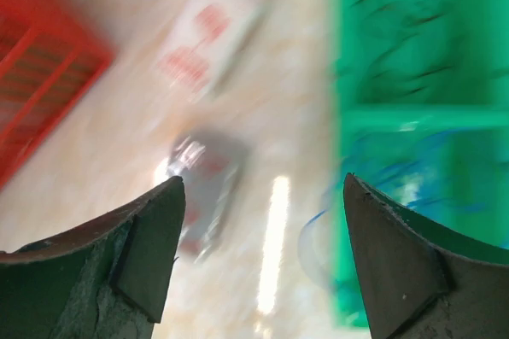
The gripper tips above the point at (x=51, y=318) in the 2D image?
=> Yes.
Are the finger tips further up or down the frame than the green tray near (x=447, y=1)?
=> Down.
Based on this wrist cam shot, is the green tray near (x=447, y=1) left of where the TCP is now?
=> No.
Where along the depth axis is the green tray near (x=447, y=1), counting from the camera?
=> 29.5 centimeters.
